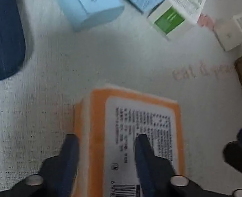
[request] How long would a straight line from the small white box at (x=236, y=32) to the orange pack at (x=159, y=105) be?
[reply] ~239 mm
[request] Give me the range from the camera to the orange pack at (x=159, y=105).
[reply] ~155 mm
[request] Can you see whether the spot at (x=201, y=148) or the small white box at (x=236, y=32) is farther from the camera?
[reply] The small white box at (x=236, y=32)
